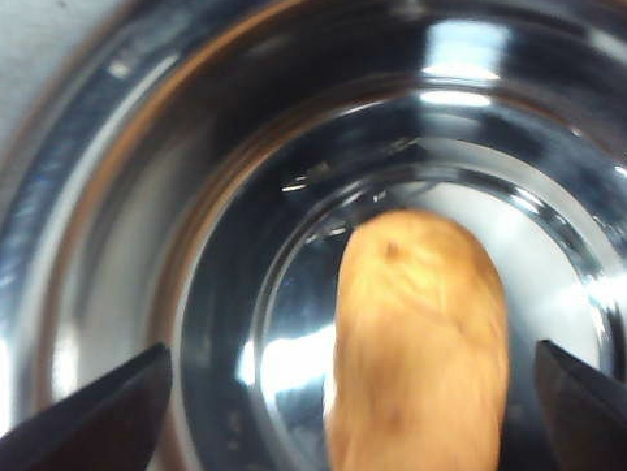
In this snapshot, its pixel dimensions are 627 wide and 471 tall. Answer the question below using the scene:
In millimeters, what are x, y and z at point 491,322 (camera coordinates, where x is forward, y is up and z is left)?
(158, -24, -48)

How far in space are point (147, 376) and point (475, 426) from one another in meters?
0.087

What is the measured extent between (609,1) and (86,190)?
0.132m

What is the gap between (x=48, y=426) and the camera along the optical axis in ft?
0.303

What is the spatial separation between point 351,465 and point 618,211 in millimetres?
117

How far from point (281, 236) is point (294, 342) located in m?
0.039

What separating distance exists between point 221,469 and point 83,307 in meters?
0.074

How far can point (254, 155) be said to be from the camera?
18.7 centimetres

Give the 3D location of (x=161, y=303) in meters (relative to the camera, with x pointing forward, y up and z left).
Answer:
(0.180, -0.020, 0.045)

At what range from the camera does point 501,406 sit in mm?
157

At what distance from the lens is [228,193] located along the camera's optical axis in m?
0.187

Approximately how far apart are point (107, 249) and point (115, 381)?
0.052 meters

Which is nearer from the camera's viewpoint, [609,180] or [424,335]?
[424,335]

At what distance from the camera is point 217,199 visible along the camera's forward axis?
185mm

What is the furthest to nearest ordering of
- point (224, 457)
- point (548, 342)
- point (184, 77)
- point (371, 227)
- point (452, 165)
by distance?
point (452, 165), point (224, 457), point (371, 227), point (184, 77), point (548, 342)

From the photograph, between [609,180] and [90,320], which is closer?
[90,320]

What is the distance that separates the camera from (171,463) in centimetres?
18.2

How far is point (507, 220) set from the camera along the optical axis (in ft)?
0.711

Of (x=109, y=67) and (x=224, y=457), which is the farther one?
(x=224, y=457)

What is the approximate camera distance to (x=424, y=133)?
0.206 m

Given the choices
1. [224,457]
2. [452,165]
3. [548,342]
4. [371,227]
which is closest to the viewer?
[548,342]

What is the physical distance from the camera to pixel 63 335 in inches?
5.86

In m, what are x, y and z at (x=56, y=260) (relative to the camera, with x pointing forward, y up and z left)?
(0.141, -0.006, 0.059)
